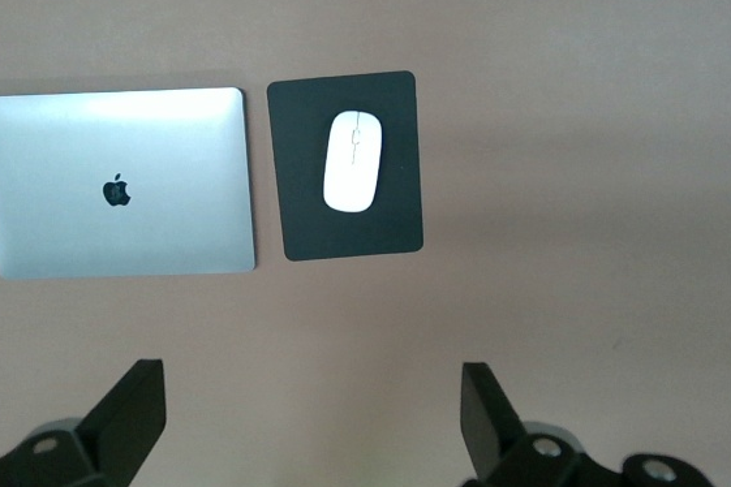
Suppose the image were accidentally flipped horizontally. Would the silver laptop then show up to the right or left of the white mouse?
Right
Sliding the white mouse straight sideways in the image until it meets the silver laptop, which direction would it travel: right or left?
Left
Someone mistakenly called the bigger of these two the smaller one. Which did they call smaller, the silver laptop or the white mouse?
The silver laptop
